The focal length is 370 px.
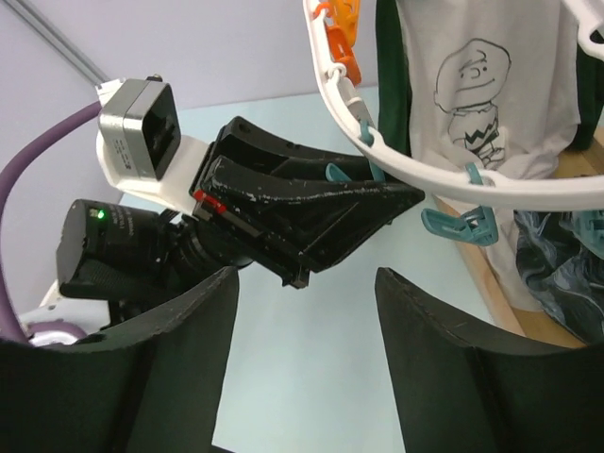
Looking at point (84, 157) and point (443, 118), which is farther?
point (84, 157)

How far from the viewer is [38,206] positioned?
0.743 meters

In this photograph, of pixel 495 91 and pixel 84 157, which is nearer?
pixel 495 91

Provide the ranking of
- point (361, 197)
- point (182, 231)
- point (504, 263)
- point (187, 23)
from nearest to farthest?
point (361, 197), point (182, 231), point (504, 263), point (187, 23)

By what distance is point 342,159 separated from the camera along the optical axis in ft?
0.818

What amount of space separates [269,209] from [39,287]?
76.5 cm

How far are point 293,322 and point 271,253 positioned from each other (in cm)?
39.1

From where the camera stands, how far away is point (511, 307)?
474mm

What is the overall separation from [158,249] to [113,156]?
0.255 ft

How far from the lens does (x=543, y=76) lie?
412 millimetres

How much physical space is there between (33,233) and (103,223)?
2.093ft

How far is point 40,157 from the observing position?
73.8cm

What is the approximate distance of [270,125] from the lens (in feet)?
2.645

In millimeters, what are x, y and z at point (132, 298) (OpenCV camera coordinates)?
(-119, 55, 264)

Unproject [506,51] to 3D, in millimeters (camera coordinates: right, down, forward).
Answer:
(228, -186, 395)

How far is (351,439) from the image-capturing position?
1.635 feet

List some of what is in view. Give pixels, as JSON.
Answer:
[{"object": "dark patterned cloth", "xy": [557, 263]}]

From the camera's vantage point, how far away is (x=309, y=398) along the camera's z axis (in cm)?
54.1
